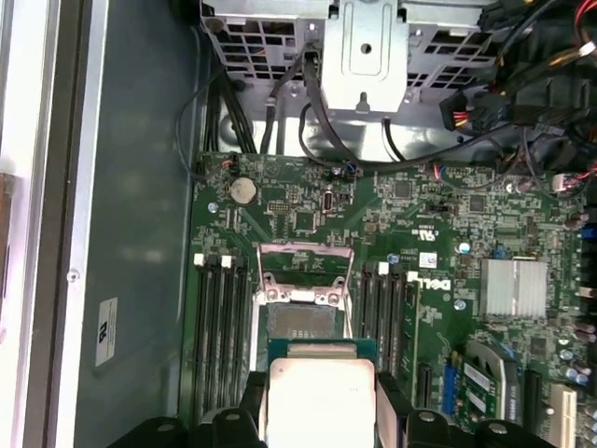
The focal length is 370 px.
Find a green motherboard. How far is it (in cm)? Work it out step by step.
Pixel: (425, 240)
Edge pixels: (187, 288), (578, 300)
Apparent span = √((578 - 187)² + (300 - 288)²) = 391 px
Actual span ≈ 30.0 cm
Distance = focal length × actual span / apparent span = 370 × 30.0 / 391 = 28.4 cm
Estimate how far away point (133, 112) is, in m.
0.18
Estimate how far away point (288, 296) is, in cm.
28.0
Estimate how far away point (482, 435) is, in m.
0.10
